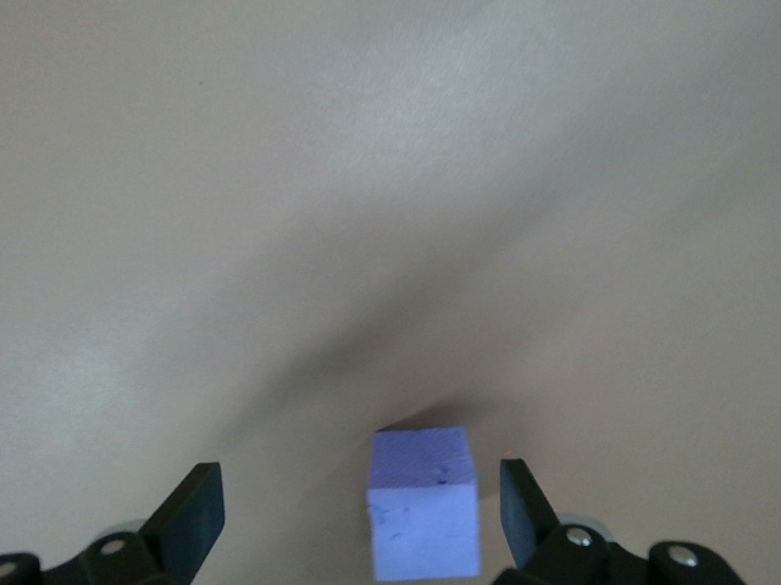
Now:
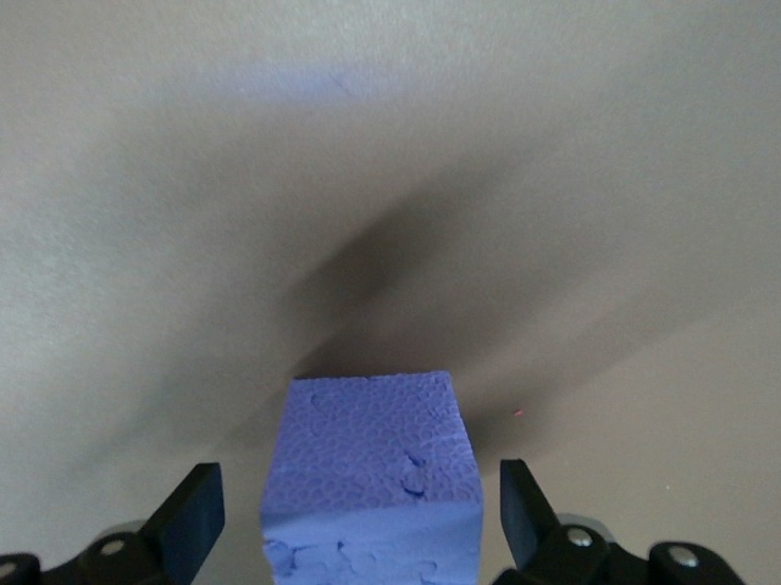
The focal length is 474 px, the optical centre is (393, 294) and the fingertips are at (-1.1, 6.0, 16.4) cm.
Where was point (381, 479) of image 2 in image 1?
[425, 476]
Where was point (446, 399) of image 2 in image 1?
[461, 440]
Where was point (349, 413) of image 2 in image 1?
[408, 448]
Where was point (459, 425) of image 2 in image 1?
[467, 452]
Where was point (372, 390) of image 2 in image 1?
[420, 437]
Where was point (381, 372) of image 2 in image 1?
[424, 427]
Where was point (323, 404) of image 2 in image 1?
[394, 443]
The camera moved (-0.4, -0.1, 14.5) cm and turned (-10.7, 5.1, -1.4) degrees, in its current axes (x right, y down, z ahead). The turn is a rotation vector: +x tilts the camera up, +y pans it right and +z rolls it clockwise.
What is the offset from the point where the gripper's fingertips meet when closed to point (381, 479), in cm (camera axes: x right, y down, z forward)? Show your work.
Same point in image 1: (425, 476)
Lens distortion: small
Without the rotation = (425, 476) rotated by (10.7, -5.1, 1.4) degrees = (379, 380)
Shift in y = 380 - 479 = -99 px
Pixels from centre = 380 - 294 = 86 px
Depth = (focal length * move down - pixels from centre * move ahead) / shift = (474 * (-0.1) - 86 * 14.5) / (-99) = (-47.4 - 1247) / (-99) = -1294.4 / (-99) = 13.1 cm
Right of the camera = (x - centre x) * depth / focal length = (381 - 393) * 13.1 / 474 = -0.3 cm
Down from the camera = (y - centre y) * depth / focal length = (479 - 294) * 13.1 / 474 = 5.1 cm
From the fingertips = (right, down, depth) - fingertips = (-0.3, 5.1, 13.1) - (-1.1, 6.0, 16.4) = (0.8, -0.9, -3.3) cm
Would the fingertips close on that exact spot? maybe
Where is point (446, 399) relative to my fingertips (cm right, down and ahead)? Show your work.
Same point in image 1: (461, 440)
Lens distortion: small
Without the rotation = (461, 440) rotated by (10.7, -5.1, 1.4) degrees = (414, 348)
Shift in y = 348 - 399 = -51 px
Pixels from centre = 348 - 294 = 54 px
Depth = (focal length * move down - pixels from centre * move ahead) / shift = (474 * (-0.1) - 54 * 14.5) / (-51) = (-47.4 - 783) / (-51) = -830.4 / (-51) = 16.3 cm
Right of the camera = (x - centre x) * depth / focal length = (446 - 393) * 16.3 / 474 = 1.8 cm
Down from the camera = (y - centre y) * depth / focal length = (399 - 294) * 16.3 / 474 = 3.6 cm
From the fingertips = (right, down, depth) - fingertips = (1.8, 3.6, 16.3) - (-1.1, 6.0, 16.4) = (2.9, -2.4, -0.1) cm
Would the fingertips close on that exact spot? no
